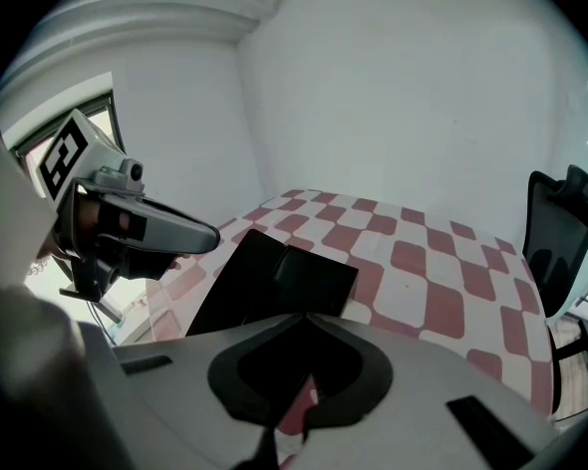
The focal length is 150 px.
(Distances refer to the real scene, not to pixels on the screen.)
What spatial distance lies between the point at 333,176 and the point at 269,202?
697mm

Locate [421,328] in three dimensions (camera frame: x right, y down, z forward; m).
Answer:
(0.158, 0.118, 0.134)

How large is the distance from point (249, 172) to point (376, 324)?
1.581 meters

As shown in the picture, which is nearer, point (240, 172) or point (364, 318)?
point (364, 318)

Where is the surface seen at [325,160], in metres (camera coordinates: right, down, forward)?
(0.219, -0.534, 1.001)

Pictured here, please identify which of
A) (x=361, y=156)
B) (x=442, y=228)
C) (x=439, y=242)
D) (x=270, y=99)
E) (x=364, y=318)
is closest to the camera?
(x=364, y=318)

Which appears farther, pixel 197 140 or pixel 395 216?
pixel 197 140

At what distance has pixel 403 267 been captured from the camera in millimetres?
215

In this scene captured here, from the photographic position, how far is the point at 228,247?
339 millimetres

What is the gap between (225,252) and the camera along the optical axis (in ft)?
1.070

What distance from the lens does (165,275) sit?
0.944ft

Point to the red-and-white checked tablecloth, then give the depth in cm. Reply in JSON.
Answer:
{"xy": [432, 281], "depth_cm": 18.0}

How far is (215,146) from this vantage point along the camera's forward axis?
1098mm

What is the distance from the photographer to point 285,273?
13.3 centimetres

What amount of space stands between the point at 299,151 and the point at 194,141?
82.4cm

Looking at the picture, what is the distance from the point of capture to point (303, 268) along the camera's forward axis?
12.9 centimetres

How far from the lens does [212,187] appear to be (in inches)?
47.07

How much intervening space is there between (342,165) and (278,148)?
1.935 feet
